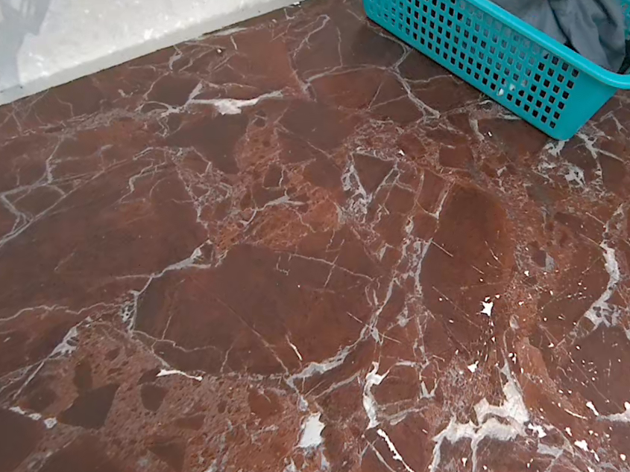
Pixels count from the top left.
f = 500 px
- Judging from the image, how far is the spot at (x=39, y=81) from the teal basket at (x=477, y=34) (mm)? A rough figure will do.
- I'd say 417 mm.
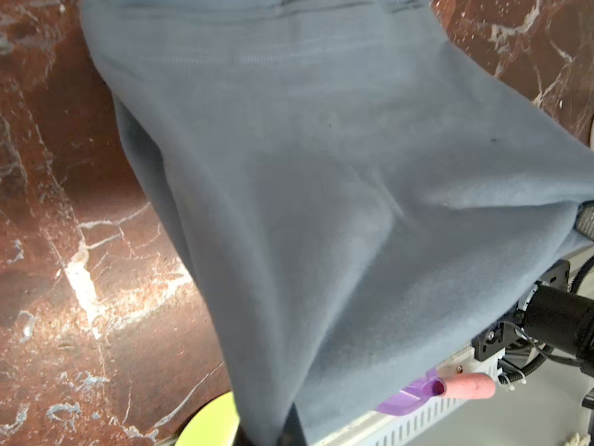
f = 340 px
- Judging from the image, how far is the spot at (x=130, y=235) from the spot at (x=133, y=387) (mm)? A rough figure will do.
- I'd say 91 mm.
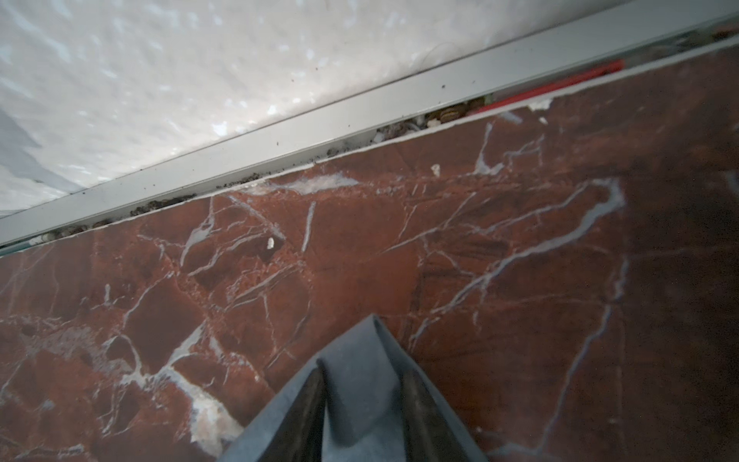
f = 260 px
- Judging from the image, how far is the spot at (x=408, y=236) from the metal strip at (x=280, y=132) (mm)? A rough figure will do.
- I'd say 100 mm.
